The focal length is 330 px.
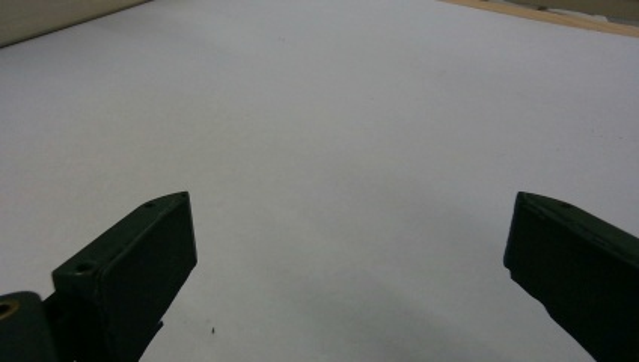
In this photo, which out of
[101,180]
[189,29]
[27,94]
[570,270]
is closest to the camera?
[570,270]

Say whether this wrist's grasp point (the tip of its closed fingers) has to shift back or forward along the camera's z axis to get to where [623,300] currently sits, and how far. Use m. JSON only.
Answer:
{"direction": "back", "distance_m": 0.050}

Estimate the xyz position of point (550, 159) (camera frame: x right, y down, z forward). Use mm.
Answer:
(132, -12, 185)

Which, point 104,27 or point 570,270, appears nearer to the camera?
point 570,270

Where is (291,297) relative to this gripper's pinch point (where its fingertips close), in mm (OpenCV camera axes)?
(-20, 41, 20)

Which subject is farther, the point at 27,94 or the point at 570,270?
the point at 27,94

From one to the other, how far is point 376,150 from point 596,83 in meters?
0.185

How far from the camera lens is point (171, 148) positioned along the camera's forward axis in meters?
0.201

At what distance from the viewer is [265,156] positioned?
0.193m

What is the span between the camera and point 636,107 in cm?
21.8

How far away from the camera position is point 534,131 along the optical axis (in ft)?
0.665

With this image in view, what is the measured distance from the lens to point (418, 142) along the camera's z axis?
0.651 feet

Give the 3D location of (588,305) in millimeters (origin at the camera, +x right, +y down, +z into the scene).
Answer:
(57, 26, 69)

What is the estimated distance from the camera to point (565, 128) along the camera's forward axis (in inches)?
8.04

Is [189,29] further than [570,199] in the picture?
Yes

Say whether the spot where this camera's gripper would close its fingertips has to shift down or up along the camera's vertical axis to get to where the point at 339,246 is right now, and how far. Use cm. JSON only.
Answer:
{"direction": "down", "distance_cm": 2.3}

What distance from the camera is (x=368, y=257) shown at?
0.145 m

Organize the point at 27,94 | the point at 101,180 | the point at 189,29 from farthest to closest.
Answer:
the point at 189,29 → the point at 27,94 → the point at 101,180

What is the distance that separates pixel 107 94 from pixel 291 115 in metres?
0.146

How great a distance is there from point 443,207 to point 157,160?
16.2 cm

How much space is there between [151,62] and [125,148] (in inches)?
4.62

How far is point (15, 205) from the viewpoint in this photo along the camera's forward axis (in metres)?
0.171

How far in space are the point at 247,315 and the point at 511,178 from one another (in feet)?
0.492

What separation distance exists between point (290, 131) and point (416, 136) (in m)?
0.079

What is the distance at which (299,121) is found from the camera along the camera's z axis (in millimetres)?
216

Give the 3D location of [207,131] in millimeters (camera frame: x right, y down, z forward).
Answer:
(-72, -31, 211)

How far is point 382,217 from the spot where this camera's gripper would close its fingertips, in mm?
53
